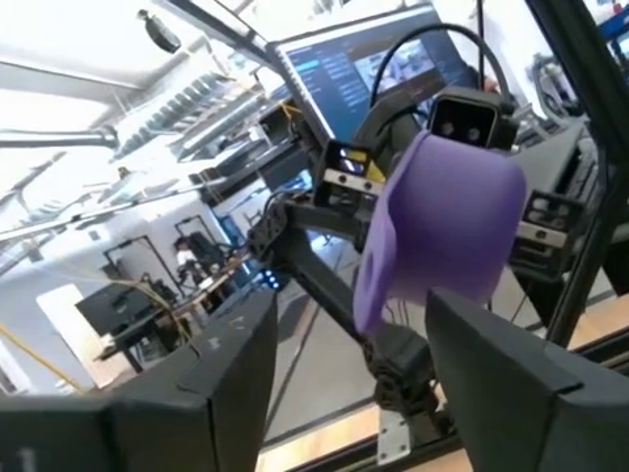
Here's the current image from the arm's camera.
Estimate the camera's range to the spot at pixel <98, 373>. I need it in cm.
413.3
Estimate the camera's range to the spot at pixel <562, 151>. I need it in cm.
100.1
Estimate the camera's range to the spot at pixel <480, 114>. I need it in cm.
29.6
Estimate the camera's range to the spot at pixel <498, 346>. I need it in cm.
7.3
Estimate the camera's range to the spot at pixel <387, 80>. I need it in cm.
103.7
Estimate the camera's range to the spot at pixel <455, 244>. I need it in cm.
16.1
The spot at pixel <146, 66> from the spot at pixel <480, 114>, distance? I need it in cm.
440.7
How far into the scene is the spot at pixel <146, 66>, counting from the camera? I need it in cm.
404.9
